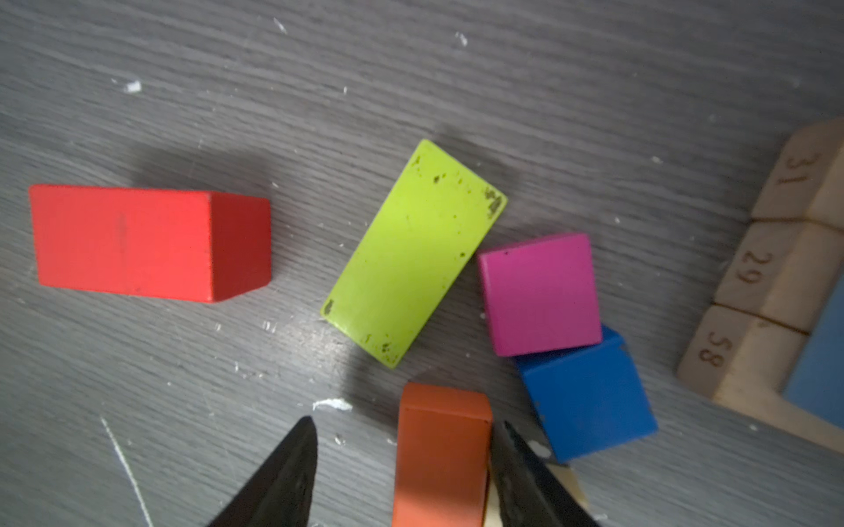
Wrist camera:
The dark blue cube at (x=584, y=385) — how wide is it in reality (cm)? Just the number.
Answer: 2.9
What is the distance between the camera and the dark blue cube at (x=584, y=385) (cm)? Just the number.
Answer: 8.4
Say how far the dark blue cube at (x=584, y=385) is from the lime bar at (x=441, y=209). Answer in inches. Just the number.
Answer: 2.5
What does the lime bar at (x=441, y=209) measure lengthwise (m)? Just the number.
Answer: 0.060
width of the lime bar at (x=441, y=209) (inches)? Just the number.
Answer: 1.2
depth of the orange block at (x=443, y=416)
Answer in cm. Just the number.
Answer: 9.1
